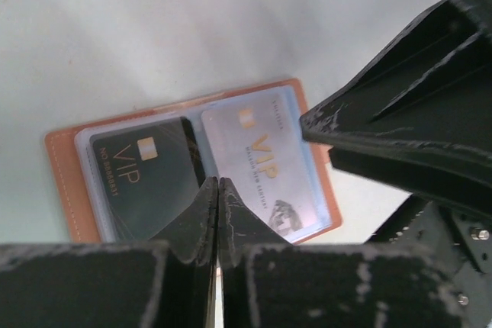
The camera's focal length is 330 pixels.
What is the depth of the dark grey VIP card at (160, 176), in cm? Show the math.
Physical size ≈ 5.2 cm
Edges: (105, 191), (201, 165)
Apparent size = √((201 − 105)² + (191 − 165)²) = 99 px
Distance = focal length × physical size / apparent size = 330 × 5.2 / 99 = 17.3 cm
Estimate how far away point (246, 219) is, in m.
0.095
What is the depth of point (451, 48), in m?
0.124
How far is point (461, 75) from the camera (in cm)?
11.7
